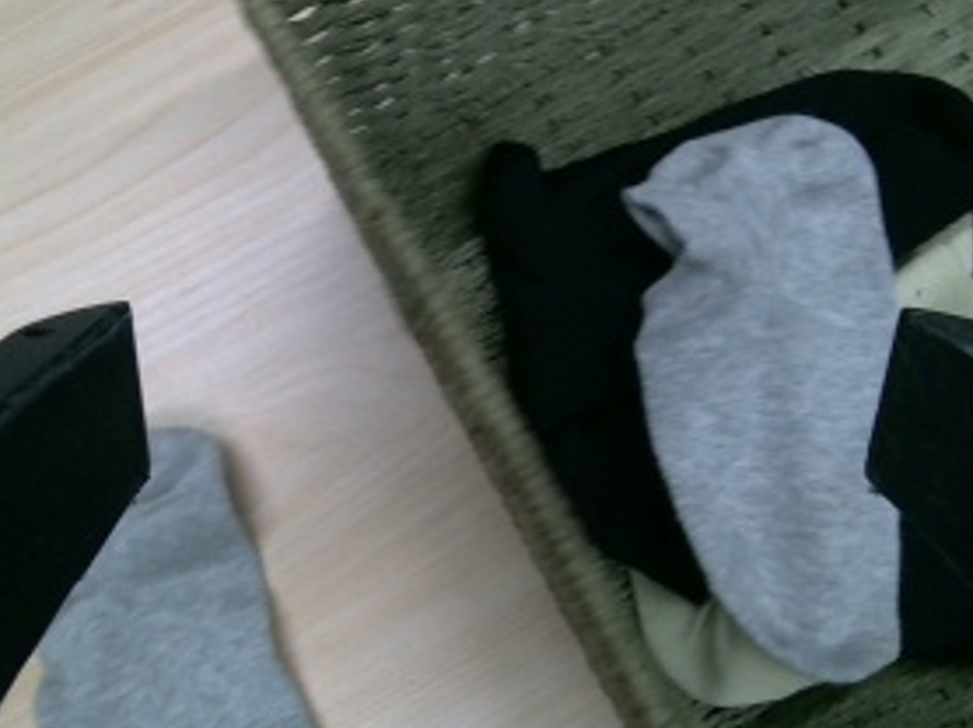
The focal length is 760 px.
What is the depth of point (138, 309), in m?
0.262
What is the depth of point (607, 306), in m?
0.226
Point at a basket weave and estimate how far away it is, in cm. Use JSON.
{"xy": [467, 29], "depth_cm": 21.9}
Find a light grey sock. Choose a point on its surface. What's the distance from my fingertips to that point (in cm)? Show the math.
Where the fingertips would meet: at (522, 346), depth ≈ 11.2 cm
Light grey sock: at (771, 313), depth ≈ 20.3 cm
Forward = object depth - fingertip depth = 20.3 - 11.2 = 9.1 cm
Right of the fingertips ≈ 7.5 cm
Down from the fingertips ≈ -0.7 cm
Distance = √(forward² + right² + down²) = √(9.1² + 7.5² + (-0.7)²) = 11.8 cm
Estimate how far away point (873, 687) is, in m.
0.217
